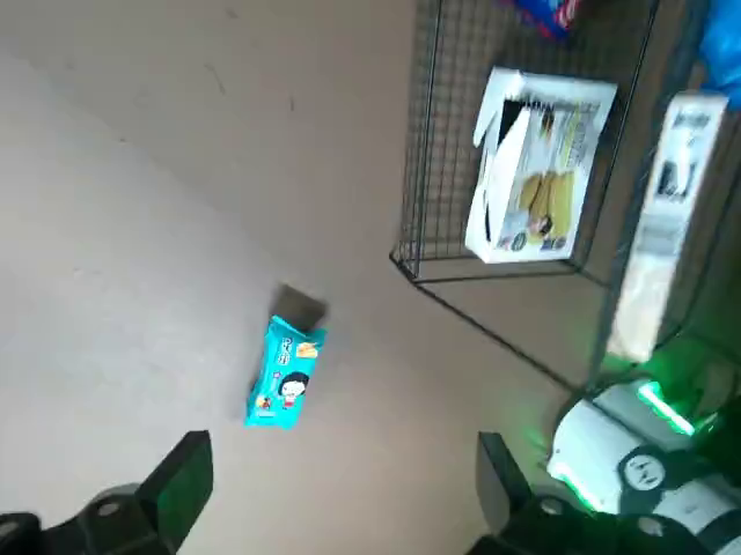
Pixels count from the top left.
Query: If the crinkly teal chips packet at 285,372 were removed, would the number of items to the left of the gripper, from the camera's view, go down?
(A) yes
(B) no
Result: (A)
Query: If the gripper swept sideways toward the crinkly teal chips packet at 285,372, which of its sides, right or left, would the gripper reach last, as seen from the camera?
(A) right
(B) left
Result: (B)
